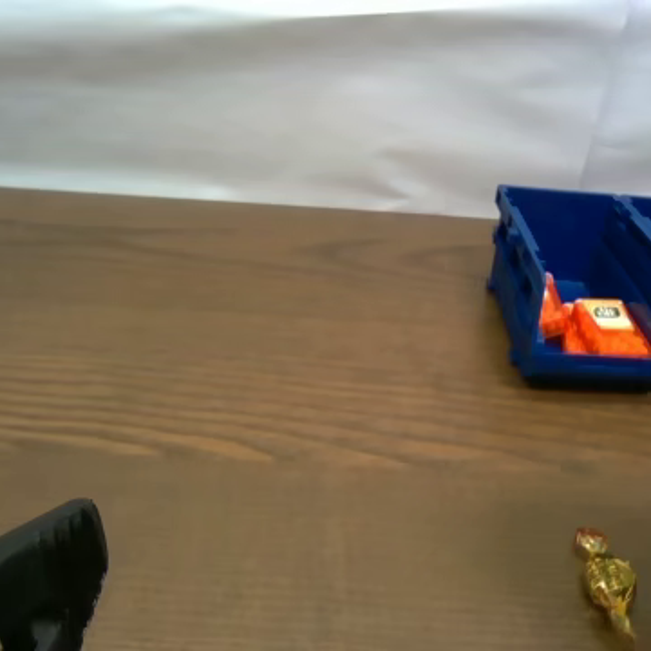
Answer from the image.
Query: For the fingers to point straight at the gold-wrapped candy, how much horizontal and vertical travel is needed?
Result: Right: 98 millimeters; down: 144 millimeters.
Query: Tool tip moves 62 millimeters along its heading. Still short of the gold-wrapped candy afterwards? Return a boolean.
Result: True
